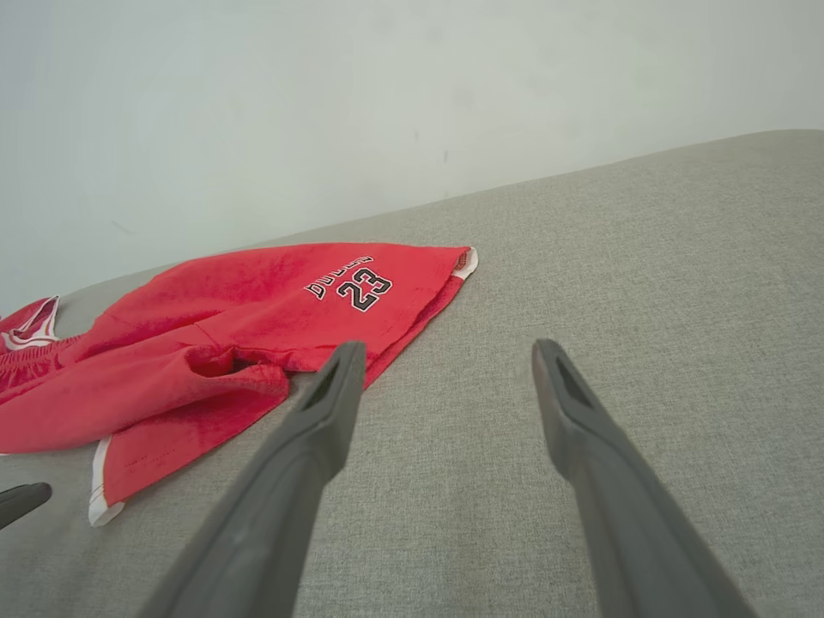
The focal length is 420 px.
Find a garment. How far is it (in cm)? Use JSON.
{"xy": [155, 384], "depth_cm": 24.4}
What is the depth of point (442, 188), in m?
0.621
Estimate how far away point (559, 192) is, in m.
0.405
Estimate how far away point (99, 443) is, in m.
0.270
